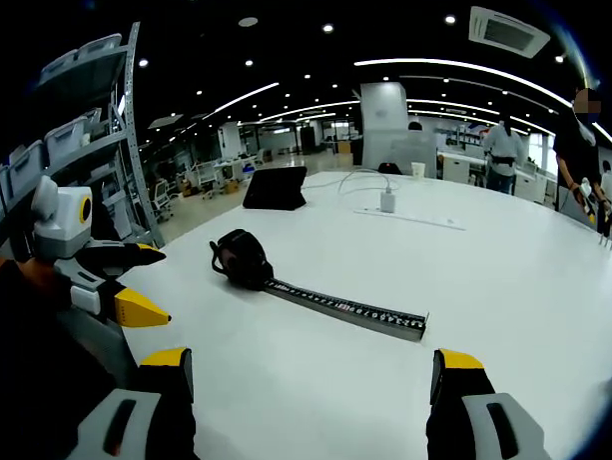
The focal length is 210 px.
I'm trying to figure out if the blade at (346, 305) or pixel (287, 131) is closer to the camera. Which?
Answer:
the blade at (346, 305)
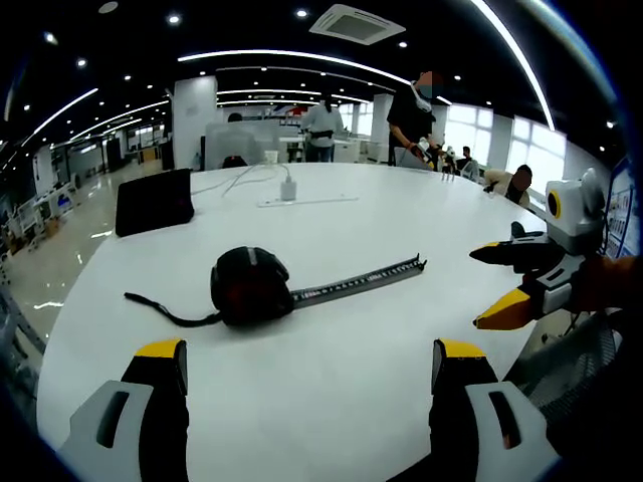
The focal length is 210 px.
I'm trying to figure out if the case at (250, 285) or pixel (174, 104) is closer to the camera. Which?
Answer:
the case at (250, 285)
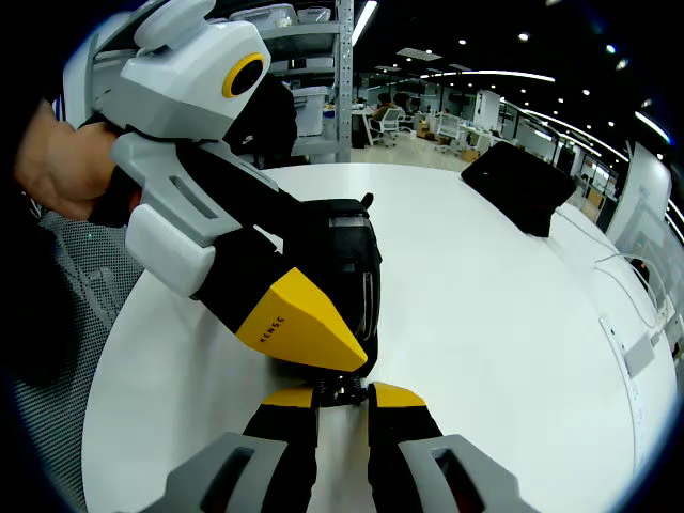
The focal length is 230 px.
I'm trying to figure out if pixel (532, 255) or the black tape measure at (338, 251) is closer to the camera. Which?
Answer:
the black tape measure at (338, 251)
